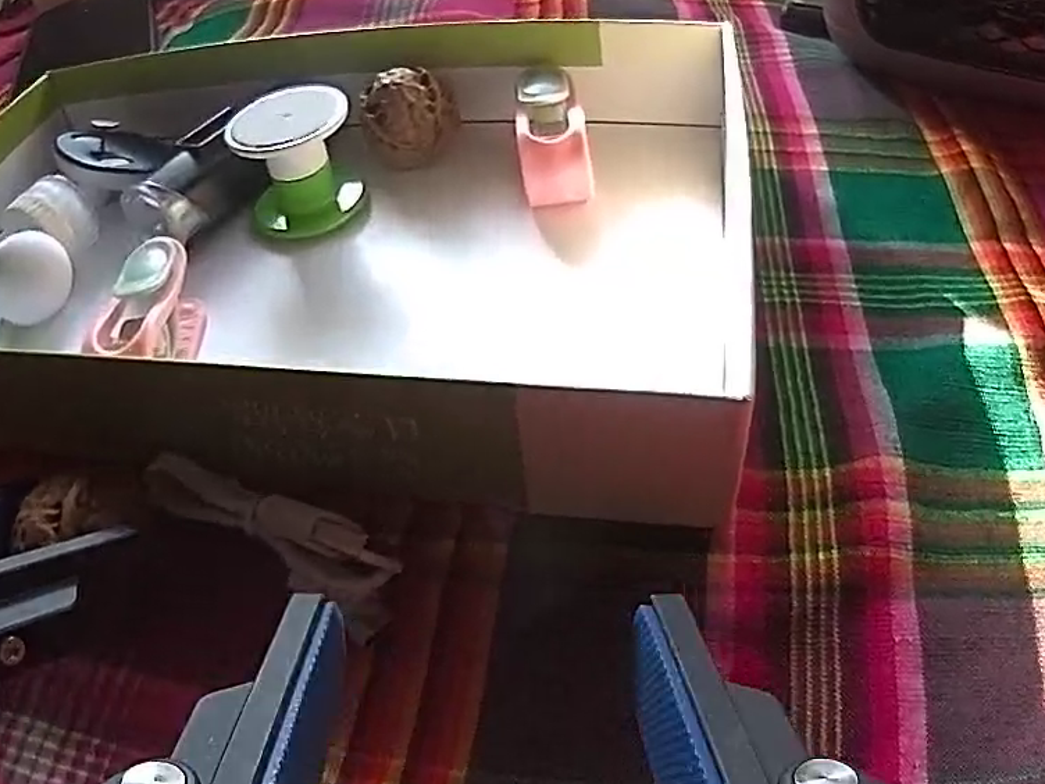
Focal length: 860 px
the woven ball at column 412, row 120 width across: 2.6 centimeters
